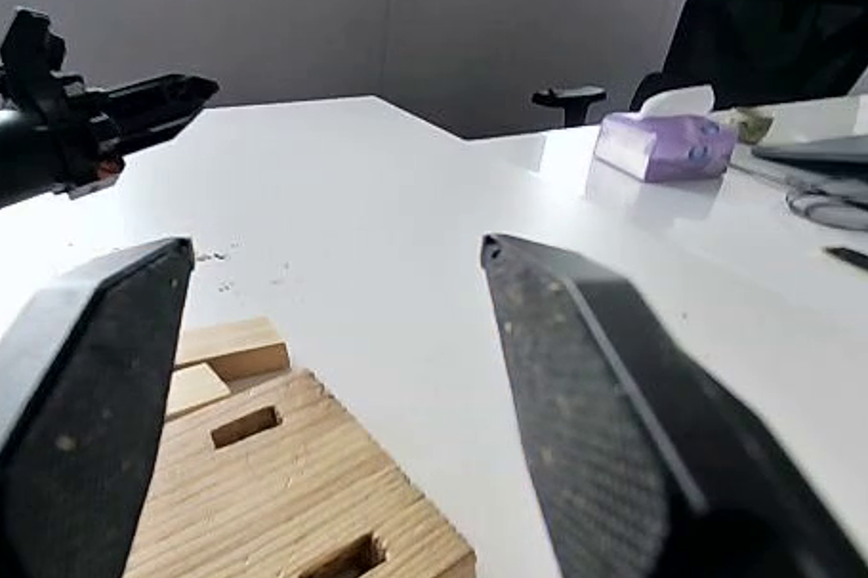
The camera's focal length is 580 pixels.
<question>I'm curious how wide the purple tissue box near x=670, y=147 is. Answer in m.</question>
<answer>About 0.074 meters.</answer>
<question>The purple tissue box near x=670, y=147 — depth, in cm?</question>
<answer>About 67.4 centimeters.</answer>
